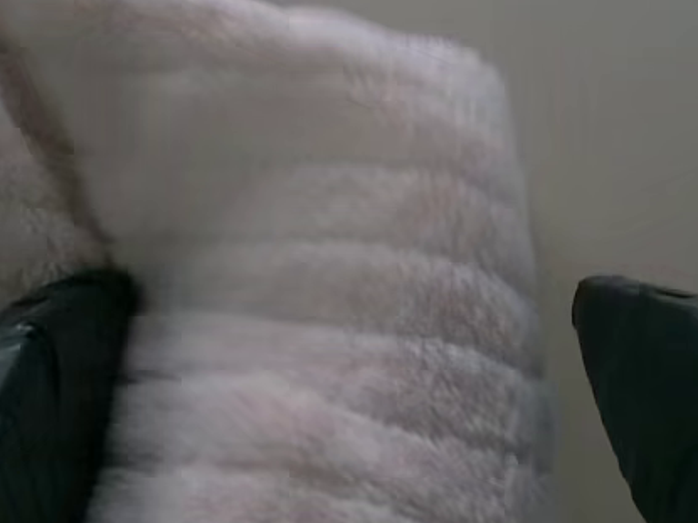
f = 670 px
1. Which of the spot at pixel (419,518) and the spot at pixel (148,313) is at the greater distance from the camera?
spot at pixel (148,313)
2. how far away is the spot at pixel (46,468) from the camera in this shot
Answer in cm. Digits only.
6.8
3. What depth would a depth sensor at the camera report for the spot at pixel (397,222) (cm)? Digits only.
8.3
4. Compute the norm of the vector from the spot at pixel (419,518) to the spot at pixel (397,222). Answer in cm. Digits only.
3.4
5. What's the depth to the spot at pixel (79,229) (cm)? Digits only.
9.2
6. Say the depth of the spot at pixel (468,100). Answer in cm. Digits only.
9.5
